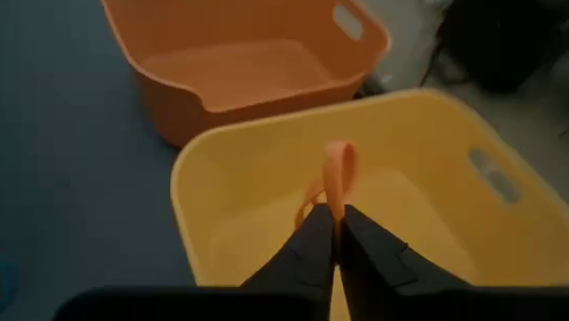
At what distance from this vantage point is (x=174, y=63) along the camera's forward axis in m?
0.323

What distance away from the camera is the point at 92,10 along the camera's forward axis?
34.8 centimetres

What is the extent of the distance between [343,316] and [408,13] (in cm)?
264.7

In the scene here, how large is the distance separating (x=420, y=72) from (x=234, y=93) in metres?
1.913

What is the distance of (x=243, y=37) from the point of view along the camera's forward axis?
1.148 feet

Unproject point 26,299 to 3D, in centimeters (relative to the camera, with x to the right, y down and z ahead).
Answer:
(-13.7, 7.4, 18.5)

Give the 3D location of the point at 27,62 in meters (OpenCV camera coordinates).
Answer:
(-0.213, -0.081, 0.289)

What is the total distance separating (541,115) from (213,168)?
7.793ft

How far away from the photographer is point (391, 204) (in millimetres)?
262

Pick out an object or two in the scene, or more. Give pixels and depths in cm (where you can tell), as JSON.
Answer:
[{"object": "orange rubber band", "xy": [337, 174]}, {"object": "yellow-orange basket", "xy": [230, 154], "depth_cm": 18.8}]

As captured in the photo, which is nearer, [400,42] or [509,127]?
[509,127]

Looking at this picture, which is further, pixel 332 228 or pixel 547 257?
pixel 547 257

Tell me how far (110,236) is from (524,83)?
251.3 cm

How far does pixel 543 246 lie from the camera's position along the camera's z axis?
0.193 metres

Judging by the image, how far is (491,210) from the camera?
22.5 cm

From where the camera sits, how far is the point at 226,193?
20.8 centimetres

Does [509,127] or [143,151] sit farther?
[509,127]

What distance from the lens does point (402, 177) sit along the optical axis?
0.915 feet
